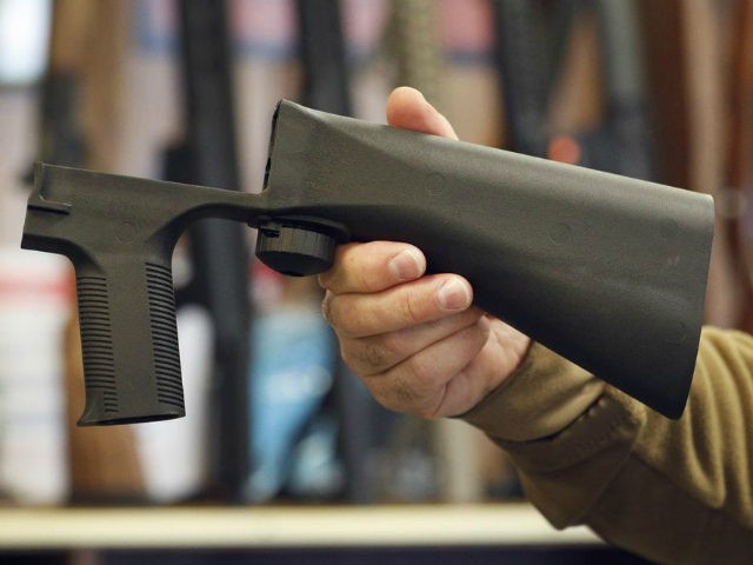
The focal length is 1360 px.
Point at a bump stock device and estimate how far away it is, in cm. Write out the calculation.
Position in the image: (417, 195)
Edge pixels: (26, 243), (708, 257)
Apparent size = sqrt((708 - 26)^2 + (257 - 243)^2) = 682 px
Real size ≈ 35.9 cm
Depth = focal length * real size / apparent size = 1360 * 35.9 / 682 = 71.6 cm
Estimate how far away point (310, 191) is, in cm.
70.2
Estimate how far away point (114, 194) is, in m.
0.684
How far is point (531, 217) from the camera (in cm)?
71.9
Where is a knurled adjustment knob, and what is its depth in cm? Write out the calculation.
Position in the image: (294, 250)
Edge pixels: (257, 244), (333, 256)
Apparent size = sqrt((333 - 257)^2 + (256 - 244)^2) = 77 px
Real size ≈ 4.0 cm
Depth = focal length * real size / apparent size = 1360 * 4.0 / 77 = 70.6 cm
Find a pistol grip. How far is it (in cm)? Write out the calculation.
Position in the image: (128, 341)
Edge pixels: (122, 254), (134, 421)
Apparent size = sqrt((134 - 122)^2 + (421 - 254)^2) = 167 px
Real size ≈ 8.5 cm
Depth = focal length * real size / apparent size = 1360 * 8.5 / 167 = 69.2 cm
